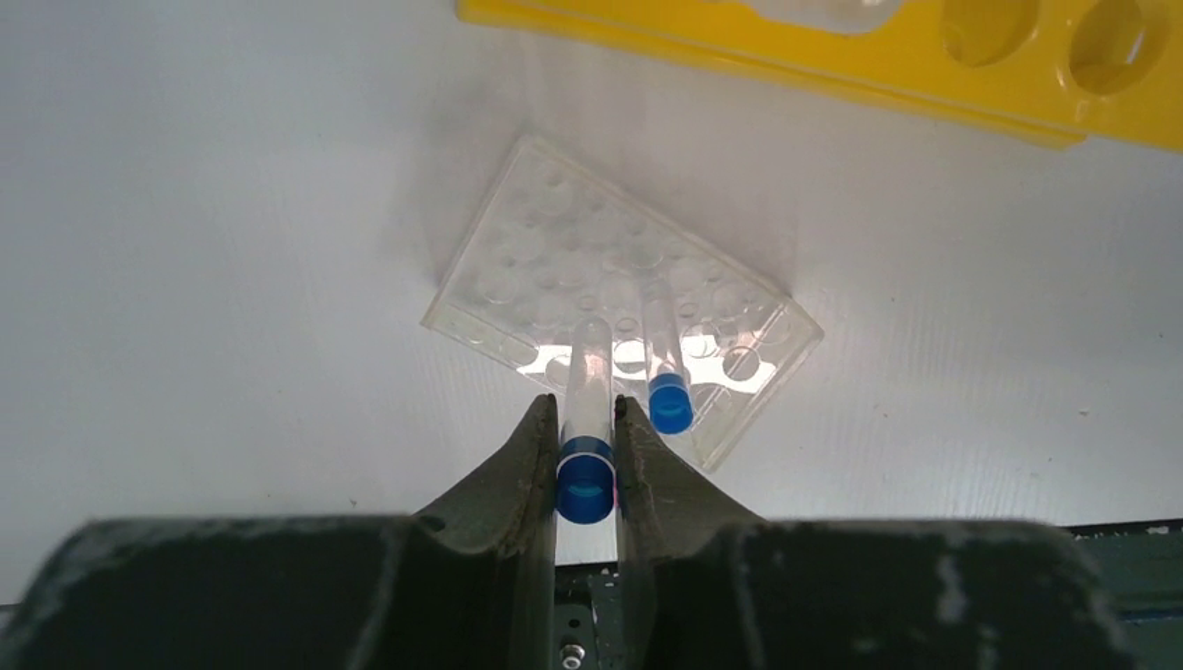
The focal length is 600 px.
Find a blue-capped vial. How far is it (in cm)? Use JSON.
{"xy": [585, 503], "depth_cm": 11.8}
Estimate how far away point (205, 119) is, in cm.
22.2
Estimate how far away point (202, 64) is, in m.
0.215
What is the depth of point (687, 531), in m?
0.070
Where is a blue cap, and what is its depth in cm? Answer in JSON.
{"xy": [671, 411], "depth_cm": 17.6}
